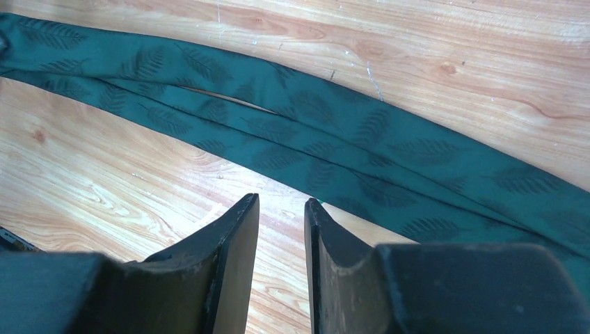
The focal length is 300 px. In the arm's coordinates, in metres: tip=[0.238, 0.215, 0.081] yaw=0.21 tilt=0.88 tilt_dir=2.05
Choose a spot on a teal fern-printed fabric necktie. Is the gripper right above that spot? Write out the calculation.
Teal fern-printed fabric necktie: at (367, 156)
Where the gripper would land: (312, 187)
Gap right in the picture ≈ 0.038 m
Gap up in the picture ≈ 0.021 m
Picture right, in the arm's axes = (cos(yaw), sin(yaw)) = (cos(0.21), sin(0.21)) = (0.978, 0.208)
Picture up, in the arm's axes = (-sin(yaw), cos(yaw)) = (-0.208, 0.978)
Move = gap right · picture right + gap up · picture up = 0.038 · (0.978, 0.208) + 0.021 · (-0.208, 0.978) = (0.033, 0.028) m
Goal = tip + move = (0.238, 0.215) + (0.033, 0.028) = (0.271, 0.243) m
Length of the move = √(0.033² + 0.028²) = 0.043 m
Lined up (within 0.02 m)? 0.043 ≥ 0.02, so no
